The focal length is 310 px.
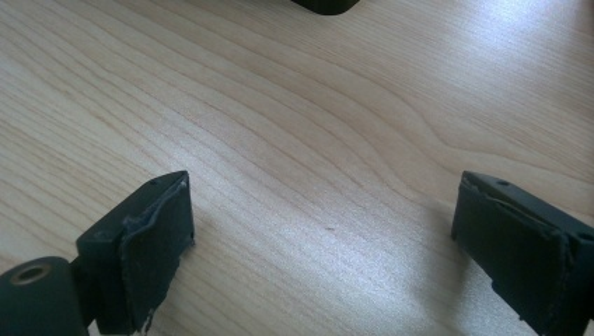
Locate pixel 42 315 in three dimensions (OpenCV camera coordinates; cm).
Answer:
(-4.0, 2.3, 4.8)

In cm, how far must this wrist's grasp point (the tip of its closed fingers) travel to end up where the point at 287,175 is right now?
1.3

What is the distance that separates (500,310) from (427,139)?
0.205 ft

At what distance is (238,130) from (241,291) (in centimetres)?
6.1

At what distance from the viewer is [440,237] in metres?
0.102

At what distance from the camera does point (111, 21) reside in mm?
152

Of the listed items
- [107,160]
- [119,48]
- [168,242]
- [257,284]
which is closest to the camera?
[168,242]

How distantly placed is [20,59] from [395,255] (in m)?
0.183

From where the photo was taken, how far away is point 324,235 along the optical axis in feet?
0.337

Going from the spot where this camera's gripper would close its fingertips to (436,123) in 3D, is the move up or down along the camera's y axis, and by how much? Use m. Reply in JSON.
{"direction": "up", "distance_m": 0.027}

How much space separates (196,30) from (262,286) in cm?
12.4

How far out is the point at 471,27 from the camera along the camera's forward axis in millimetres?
150

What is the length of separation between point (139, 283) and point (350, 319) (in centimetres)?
6.1

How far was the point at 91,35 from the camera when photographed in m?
0.147

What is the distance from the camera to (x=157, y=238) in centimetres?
7.0

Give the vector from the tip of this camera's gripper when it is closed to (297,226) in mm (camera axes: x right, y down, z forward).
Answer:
(-8, 11, -8)

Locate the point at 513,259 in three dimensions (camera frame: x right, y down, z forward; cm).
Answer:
(4.9, 2.1, 6.8)

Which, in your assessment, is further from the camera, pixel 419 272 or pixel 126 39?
pixel 126 39

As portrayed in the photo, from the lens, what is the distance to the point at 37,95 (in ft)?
0.426

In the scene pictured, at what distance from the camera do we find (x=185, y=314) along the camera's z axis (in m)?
0.091

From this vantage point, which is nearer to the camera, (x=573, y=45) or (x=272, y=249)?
(x=272, y=249)

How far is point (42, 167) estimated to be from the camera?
11.4cm

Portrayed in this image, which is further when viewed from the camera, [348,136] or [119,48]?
[119,48]

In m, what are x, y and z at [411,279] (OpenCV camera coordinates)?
(0.037, 0.035, 0.096)

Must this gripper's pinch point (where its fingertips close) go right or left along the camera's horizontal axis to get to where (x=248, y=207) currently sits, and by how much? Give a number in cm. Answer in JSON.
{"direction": "left", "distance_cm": 2.6}

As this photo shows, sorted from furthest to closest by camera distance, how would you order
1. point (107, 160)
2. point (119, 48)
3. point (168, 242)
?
point (119, 48) > point (107, 160) > point (168, 242)
